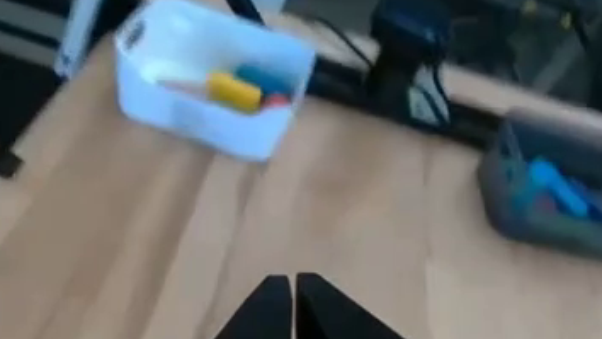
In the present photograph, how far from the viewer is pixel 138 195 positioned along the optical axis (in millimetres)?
508

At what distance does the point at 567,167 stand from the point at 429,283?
0.887ft

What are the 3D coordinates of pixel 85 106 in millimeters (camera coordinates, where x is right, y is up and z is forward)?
(-232, 68, 573)

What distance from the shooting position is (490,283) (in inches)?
22.27

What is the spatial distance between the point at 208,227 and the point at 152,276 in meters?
0.078

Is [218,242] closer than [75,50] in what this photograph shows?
Yes

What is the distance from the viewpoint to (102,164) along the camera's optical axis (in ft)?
1.716

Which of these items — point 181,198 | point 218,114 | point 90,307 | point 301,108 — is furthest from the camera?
point 301,108

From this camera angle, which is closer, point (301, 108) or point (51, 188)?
point (51, 188)

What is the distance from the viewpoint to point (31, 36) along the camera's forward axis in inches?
78.26

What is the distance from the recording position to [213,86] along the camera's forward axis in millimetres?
633

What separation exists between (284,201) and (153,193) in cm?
13.2

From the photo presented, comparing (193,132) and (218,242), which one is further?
(193,132)

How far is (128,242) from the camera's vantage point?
46.7 cm

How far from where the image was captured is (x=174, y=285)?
0.450 m

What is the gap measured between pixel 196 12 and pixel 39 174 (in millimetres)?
257

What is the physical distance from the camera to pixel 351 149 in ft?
2.146

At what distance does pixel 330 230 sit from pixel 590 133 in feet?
1.186

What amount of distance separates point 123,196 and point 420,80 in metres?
0.408

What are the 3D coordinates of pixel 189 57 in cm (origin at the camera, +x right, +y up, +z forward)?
(-13.3, 13.2, 64.9)

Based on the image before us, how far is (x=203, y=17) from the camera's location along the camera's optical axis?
0.626 m

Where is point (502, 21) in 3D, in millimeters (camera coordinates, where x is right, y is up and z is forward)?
(792, 586, 2327)

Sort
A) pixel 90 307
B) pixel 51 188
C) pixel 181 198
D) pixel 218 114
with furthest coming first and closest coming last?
pixel 218 114, pixel 181 198, pixel 51 188, pixel 90 307
